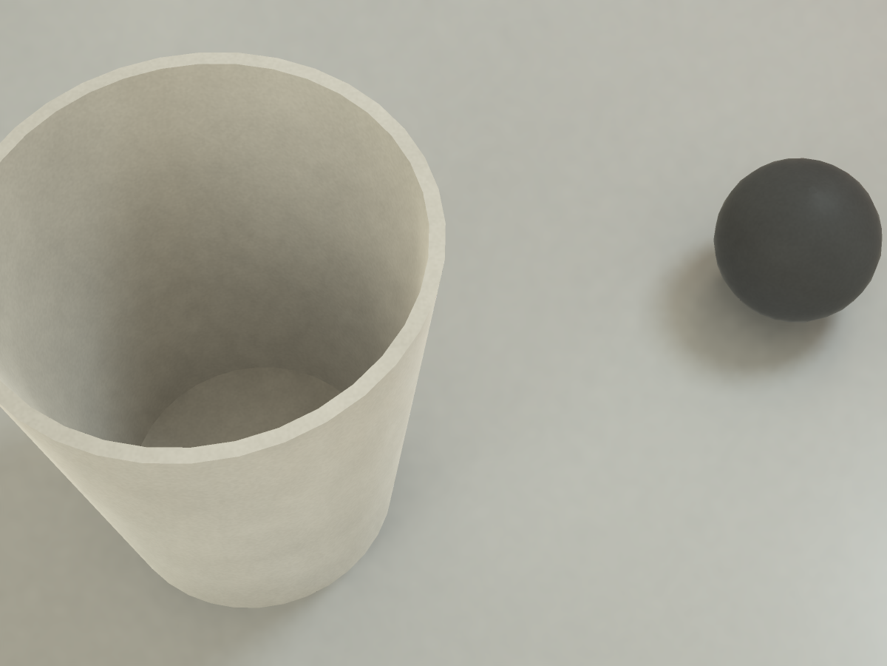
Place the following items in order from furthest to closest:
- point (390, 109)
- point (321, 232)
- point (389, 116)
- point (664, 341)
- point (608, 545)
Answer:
point (390, 109) → point (664, 341) → point (608, 545) → point (321, 232) → point (389, 116)

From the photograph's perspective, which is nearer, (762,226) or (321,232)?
(321,232)

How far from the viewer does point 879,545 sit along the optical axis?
34.3 cm

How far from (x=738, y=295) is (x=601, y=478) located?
2.21 inches

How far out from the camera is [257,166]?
314 millimetres

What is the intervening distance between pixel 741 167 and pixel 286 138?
14.8 cm

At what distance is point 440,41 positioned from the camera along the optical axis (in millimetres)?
427

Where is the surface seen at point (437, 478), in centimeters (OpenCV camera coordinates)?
(-0.1, 3.4, 35.4)

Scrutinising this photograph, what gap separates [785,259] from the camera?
34.7 centimetres

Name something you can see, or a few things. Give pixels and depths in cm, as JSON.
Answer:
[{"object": "ball", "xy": [797, 240], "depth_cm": 34.5}]

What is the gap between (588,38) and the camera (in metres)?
0.427

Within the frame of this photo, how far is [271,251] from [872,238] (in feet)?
0.459

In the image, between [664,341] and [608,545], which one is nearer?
[608,545]

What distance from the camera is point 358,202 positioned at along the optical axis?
12.11 inches

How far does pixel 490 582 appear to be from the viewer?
13.37 inches

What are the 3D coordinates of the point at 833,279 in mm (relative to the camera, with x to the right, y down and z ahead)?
(91, -12, 348)

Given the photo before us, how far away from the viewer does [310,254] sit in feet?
1.084

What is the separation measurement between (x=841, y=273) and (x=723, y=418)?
0.045m
